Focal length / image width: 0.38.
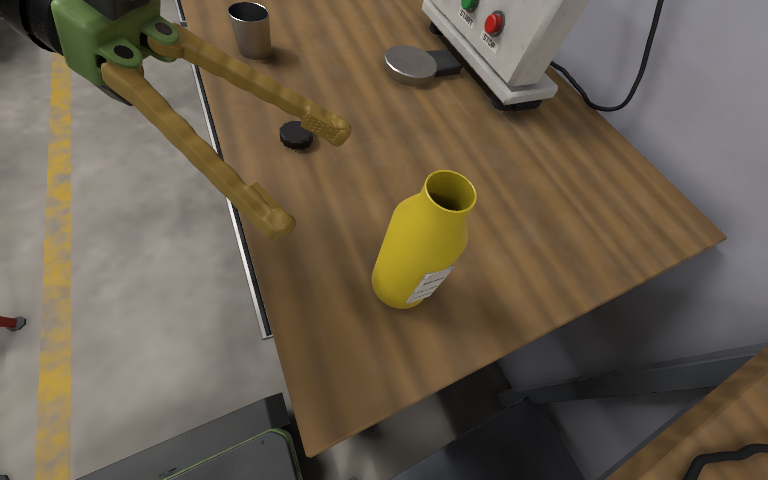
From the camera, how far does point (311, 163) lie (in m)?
0.430

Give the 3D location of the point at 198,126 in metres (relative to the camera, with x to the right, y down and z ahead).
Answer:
(-0.952, -0.582, 1.597)

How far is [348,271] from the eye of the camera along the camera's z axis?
1.175 ft

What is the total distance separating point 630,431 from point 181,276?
1.515 metres

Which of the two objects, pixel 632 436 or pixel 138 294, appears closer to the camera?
pixel 632 436

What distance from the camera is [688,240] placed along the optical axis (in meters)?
0.486

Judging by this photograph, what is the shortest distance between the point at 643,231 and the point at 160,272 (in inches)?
57.35

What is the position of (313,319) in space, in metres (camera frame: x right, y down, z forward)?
(-0.073, 0.083, 0.324)

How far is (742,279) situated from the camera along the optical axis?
52.9 cm

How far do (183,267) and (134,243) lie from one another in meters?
0.224

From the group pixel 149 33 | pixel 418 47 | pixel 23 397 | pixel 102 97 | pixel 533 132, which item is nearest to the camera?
pixel 149 33

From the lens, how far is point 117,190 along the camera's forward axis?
1338mm

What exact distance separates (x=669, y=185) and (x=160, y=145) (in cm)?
187.4

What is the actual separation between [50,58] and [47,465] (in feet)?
6.423

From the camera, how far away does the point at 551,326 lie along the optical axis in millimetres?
369

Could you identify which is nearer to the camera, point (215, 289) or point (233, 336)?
point (233, 336)

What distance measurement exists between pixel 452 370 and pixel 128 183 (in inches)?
64.08

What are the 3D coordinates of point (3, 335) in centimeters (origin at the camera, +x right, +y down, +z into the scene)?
(-123.6, 31.0, 101.1)

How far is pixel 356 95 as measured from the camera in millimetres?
522

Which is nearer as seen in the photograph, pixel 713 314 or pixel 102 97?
pixel 713 314

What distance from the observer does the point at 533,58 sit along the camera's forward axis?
1.571 feet

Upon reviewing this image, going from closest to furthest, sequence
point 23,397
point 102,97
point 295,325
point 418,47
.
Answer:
point 295,325 < point 418,47 < point 23,397 < point 102,97

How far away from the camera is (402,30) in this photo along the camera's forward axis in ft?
2.158
